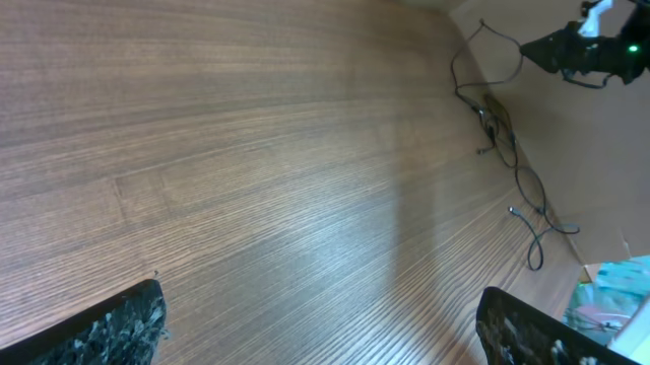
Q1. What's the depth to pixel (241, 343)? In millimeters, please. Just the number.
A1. 302

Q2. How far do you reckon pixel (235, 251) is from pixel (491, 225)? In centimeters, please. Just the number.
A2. 53

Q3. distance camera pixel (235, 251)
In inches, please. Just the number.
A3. 13

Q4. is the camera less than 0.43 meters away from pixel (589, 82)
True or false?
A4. False.

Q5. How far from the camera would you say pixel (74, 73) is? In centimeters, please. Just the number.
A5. 30

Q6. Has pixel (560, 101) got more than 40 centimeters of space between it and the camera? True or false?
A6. True.

